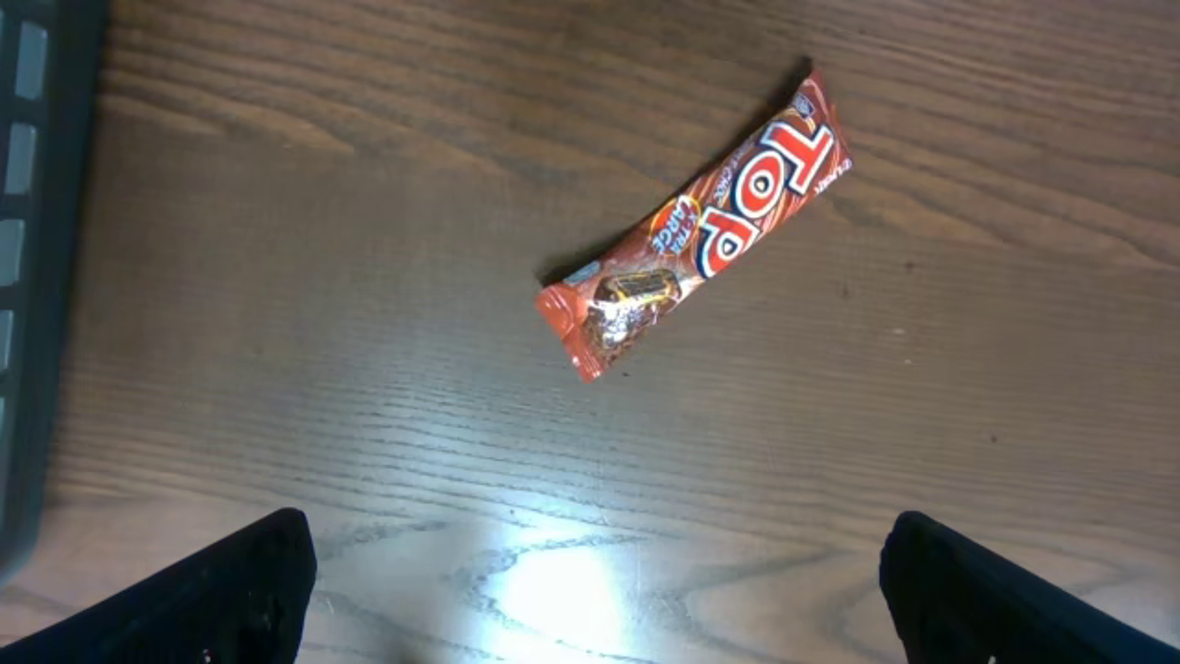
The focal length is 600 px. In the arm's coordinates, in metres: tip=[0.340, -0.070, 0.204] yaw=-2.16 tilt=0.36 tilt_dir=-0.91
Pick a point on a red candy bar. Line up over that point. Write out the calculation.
Red candy bar: pixel (616, 296)
Where the gripper would land: (542, 352)
Offset right in the image: about 0.033 m
Offset up in the image: about 0.029 m
Image right, in the arm's axes = (cos(yaw), sin(yaw)) = (cos(-2.16), sin(-2.16)) = (-0.556, -0.831)
Image up, in the arm's axes = (-sin(yaw), cos(yaw)) = (0.831, -0.556)
Move = offset right * image right + offset up * image up = 0.033 * (-0.556, -0.831) + 0.029 * (0.831, -0.556) = (0.006, -0.044) m
Target = tip + move = (0.340, -0.070) + (0.006, -0.044) = (0.346, -0.114) m
Distance to move = sqrt(0.006^2 + (-0.044)^2) = 0.044 m
Lined up already (within 0.02 m)? 0.044 >= 0.02, so no
